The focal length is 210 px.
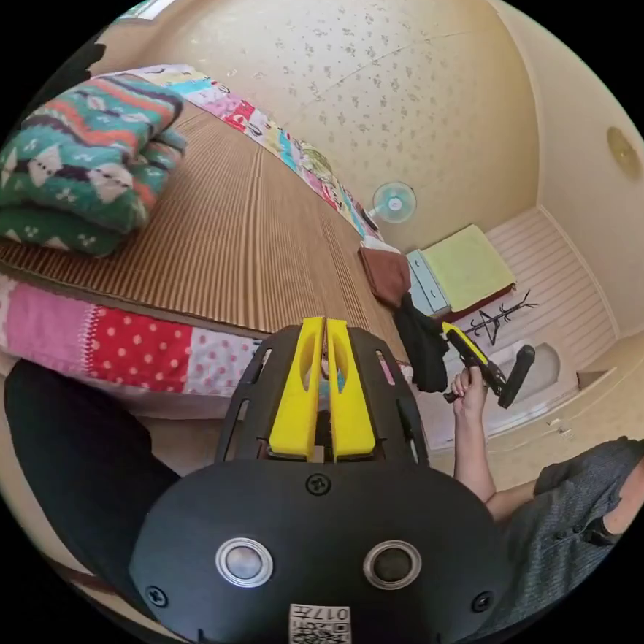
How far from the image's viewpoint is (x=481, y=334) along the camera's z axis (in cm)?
227.0

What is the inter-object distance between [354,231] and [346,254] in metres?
0.451

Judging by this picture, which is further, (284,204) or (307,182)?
(307,182)

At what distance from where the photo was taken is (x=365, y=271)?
0.987 metres

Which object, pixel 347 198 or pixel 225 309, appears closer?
pixel 225 309

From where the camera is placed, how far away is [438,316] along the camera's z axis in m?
2.446

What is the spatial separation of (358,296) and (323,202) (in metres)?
0.640

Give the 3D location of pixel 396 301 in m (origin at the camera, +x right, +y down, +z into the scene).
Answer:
(0.395, -0.107, 1.045)

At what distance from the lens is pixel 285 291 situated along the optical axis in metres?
0.433

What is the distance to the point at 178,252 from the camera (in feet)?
0.868

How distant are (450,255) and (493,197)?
1104 mm

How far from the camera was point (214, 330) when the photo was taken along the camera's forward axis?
26.8 cm

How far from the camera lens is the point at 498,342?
2.113 meters

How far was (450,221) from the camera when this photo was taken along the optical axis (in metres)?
2.316

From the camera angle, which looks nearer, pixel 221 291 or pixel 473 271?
pixel 221 291

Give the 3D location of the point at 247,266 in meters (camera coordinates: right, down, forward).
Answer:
(-0.143, -0.105, 0.371)

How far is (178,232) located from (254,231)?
189 mm

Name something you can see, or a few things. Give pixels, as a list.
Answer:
- folded blanket (84, 163)
